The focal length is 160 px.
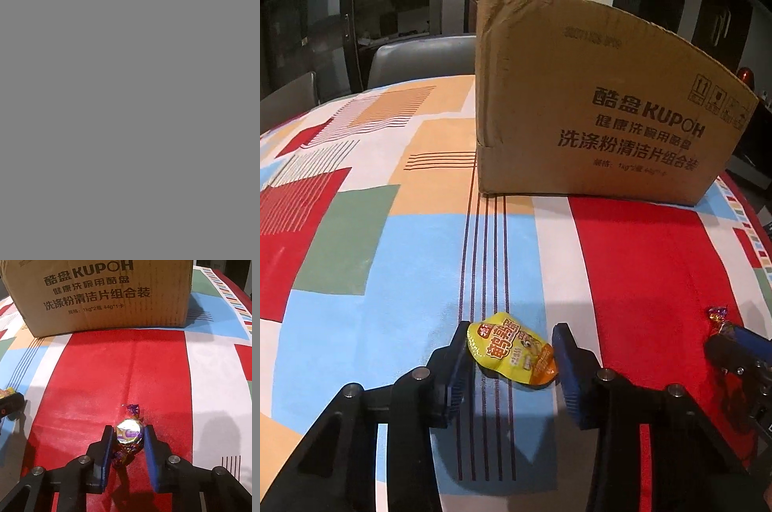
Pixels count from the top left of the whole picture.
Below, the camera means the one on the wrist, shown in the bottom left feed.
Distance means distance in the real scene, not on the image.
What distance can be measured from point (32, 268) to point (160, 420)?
0.215 meters

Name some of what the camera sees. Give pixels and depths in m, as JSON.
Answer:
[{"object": "foil-wrapped candy", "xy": [129, 432], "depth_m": 0.117}]

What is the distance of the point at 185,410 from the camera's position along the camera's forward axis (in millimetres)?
134

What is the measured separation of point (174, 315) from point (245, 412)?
13.9cm

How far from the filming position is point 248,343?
0.169m

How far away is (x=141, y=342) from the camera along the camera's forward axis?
0.185m

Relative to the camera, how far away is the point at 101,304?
16.8 centimetres

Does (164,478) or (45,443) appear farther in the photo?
(45,443)

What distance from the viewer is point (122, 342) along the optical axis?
7.47 inches

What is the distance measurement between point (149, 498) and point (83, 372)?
0.141 metres

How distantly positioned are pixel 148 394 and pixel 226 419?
8.0 cm

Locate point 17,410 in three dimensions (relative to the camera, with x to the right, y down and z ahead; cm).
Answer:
(-12.3, 2.7, 14.5)

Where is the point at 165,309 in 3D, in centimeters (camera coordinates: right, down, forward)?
(4.7, -9.2, 16.8)

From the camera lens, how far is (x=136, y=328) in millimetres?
200

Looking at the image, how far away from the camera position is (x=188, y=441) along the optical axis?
0.119 metres

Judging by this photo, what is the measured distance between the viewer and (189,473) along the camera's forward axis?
6.3 centimetres

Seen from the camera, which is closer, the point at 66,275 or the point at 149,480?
the point at 149,480
